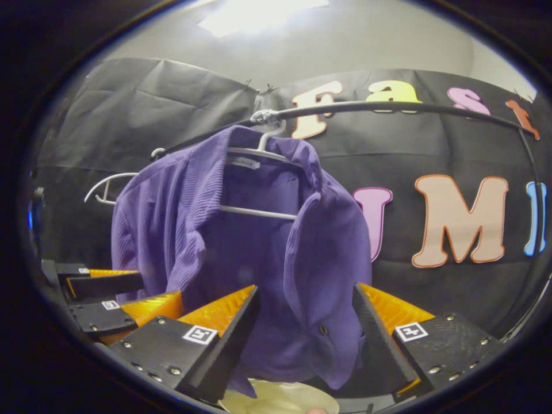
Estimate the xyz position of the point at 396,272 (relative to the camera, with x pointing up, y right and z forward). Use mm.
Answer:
(-216, 341, 414)

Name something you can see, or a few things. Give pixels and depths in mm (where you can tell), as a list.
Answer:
- empty white hanger (118,176)
- pale yellow hamper (275,397)
- purple ribbed shirt (246,248): 257 mm
- black rail (396,106): 179 mm

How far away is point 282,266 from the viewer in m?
0.255

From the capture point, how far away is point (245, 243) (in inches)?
10.11

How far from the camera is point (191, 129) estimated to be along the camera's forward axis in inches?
25.93

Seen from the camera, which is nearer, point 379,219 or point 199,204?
point 199,204

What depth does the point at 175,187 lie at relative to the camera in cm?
21.6

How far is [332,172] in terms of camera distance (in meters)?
0.588

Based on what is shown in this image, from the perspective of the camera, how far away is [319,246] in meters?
0.238

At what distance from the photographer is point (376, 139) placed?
50.9 cm

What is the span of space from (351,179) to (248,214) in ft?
1.362

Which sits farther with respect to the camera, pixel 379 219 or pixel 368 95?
pixel 368 95

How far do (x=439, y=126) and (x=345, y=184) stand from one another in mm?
439

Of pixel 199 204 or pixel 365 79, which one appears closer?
pixel 199 204

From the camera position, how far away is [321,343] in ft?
0.694

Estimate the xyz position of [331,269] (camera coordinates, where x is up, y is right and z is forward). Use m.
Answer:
(-0.103, 0.078, 0.243)

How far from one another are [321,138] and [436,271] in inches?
25.71

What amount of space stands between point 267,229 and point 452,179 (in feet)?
1.769
